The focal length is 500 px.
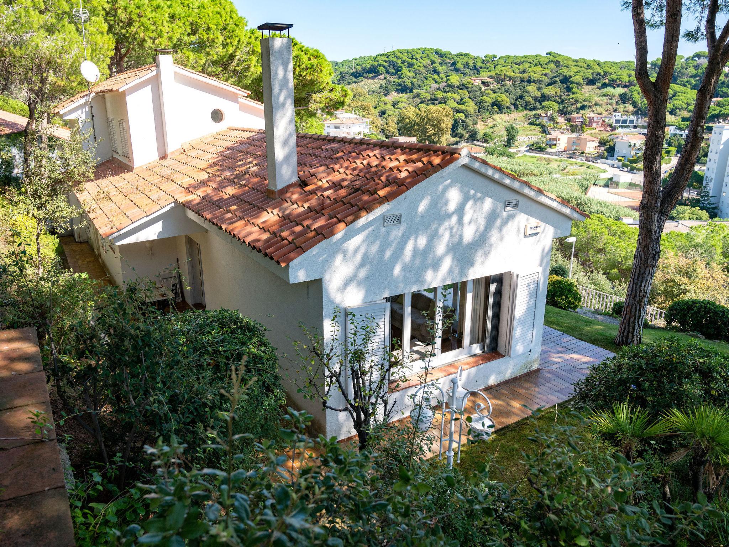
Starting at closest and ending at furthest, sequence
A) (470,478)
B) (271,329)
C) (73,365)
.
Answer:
1. (470,478)
2. (73,365)
3. (271,329)

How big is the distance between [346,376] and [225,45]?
2588 centimetres

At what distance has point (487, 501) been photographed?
2.68 m

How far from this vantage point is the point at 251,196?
10.3m

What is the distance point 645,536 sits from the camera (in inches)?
96.4

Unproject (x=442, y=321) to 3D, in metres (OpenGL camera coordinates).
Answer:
(1.25, -0.76, -8.09)

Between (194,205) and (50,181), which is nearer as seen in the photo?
(194,205)

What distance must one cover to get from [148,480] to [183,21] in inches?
1074

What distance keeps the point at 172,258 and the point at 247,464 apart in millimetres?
11606

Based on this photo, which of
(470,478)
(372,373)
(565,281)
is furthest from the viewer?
(565,281)

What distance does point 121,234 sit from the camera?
11.3 metres

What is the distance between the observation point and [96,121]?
19.5 meters

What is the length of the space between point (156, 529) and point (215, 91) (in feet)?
57.8

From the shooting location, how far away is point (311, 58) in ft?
103

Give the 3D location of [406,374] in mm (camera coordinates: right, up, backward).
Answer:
(801, -1925, -9656)

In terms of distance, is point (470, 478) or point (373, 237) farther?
point (373, 237)

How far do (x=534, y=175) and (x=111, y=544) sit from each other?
80718 mm

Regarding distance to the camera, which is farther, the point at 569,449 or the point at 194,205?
the point at 194,205

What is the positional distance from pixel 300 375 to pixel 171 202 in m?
5.58

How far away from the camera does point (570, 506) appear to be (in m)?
2.67

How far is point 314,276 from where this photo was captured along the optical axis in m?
7.87

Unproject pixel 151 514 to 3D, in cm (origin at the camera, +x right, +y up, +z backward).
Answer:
(-193, -219, -458)

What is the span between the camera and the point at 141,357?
4.68 m
